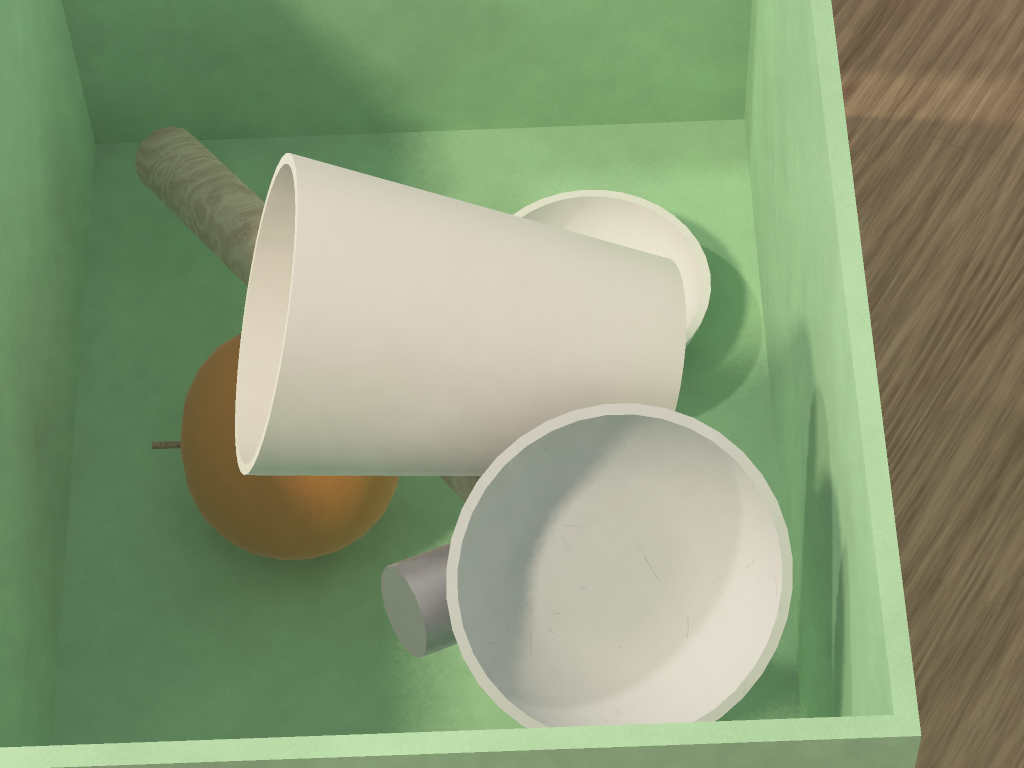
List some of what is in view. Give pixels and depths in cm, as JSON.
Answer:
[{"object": "cup", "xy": [434, 329], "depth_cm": 74.8}]

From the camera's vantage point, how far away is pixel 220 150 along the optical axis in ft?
3.486

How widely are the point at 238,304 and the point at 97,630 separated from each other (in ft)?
0.465

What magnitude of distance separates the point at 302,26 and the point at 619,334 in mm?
293

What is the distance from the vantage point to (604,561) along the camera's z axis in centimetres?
77.3

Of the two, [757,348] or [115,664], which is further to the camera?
[757,348]

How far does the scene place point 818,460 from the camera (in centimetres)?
83.5

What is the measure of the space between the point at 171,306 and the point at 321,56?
10.7 centimetres

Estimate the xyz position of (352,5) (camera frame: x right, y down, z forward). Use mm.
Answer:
(-58, -136, 1006)

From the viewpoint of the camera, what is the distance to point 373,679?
93.2cm

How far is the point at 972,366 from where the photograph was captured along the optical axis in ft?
3.284

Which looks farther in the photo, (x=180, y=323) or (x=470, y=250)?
(x=180, y=323)

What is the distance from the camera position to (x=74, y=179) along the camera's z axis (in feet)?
3.324

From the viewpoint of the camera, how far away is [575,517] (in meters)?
0.771

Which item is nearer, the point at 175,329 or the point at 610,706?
the point at 610,706

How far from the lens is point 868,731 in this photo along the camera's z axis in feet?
2.215

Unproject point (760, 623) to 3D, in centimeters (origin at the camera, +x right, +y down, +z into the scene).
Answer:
(6.8, 6.5, 76.1)

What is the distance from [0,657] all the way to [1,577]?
2.5cm
